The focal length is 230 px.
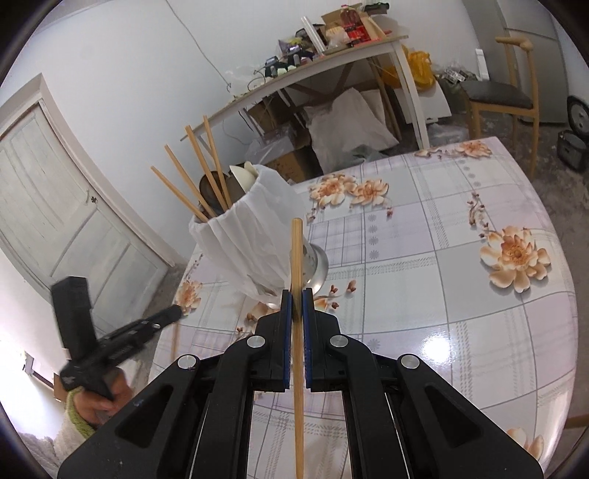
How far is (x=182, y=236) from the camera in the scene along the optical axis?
1546 mm

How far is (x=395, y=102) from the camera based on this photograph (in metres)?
1.312

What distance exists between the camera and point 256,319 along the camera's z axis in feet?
1.042

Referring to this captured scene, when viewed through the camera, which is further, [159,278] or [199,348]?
[159,278]

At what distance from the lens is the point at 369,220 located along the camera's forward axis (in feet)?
1.130

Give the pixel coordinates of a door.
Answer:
(55,206)

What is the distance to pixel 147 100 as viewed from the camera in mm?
1216

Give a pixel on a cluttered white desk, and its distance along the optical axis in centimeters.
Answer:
(331, 59), 61.3 centimeters

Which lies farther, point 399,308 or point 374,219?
point 374,219

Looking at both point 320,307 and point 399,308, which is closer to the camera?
point 399,308

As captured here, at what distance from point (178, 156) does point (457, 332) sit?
6.289 ft

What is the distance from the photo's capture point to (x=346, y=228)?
35.6 centimetres

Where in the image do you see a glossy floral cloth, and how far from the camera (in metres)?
[441,280], 0.226 metres

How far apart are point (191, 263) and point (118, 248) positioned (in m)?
1.331

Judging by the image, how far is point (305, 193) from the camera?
471 mm

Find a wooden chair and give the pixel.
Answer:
(504,96)

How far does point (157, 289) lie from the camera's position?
1539 mm

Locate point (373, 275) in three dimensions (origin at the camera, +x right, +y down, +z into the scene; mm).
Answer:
(92, 43, 278)

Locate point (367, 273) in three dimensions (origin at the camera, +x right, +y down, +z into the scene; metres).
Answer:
(0.086, 0.041, 0.285)

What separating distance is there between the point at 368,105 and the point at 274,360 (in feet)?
4.924

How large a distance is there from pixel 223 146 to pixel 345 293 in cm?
202.7
